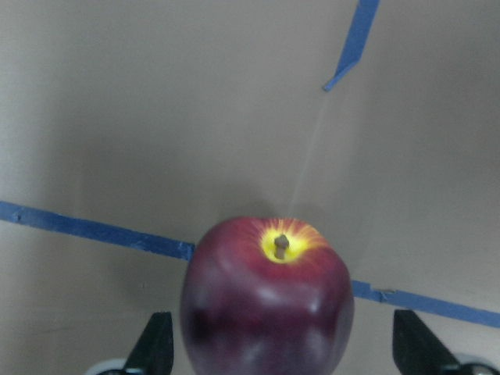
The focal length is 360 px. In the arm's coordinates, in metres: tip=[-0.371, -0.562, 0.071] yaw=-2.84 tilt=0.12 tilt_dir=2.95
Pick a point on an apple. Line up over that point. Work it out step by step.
Apple: pixel (268, 301)
Going straight down, the gripper lands at: (280, 318)
Error right in the image ≈ -0.007 m
Error up in the image ≈ 0.013 m
Image right, in the arm's axes = (cos(yaw), sin(yaw)) = (cos(-2.84), sin(-2.84)) = (-0.955, -0.297)
Image up, in the arm's axes = (-sin(yaw), cos(yaw)) = (0.297, -0.955)
Move = error right · image right + error up · image up = -0.007 · (-0.955, -0.297) + 0.013 · (0.297, -0.955) = (0.011, -0.010) m
New position = tip + move = (-0.371, -0.562) + (0.011, -0.010) = (-0.360, -0.572) m
Distance to move = √(0.011² + (-0.010)²) = 0.015 m
Lined up to begin with (within 0.02 m)? 0.015 < 0.02, so yes
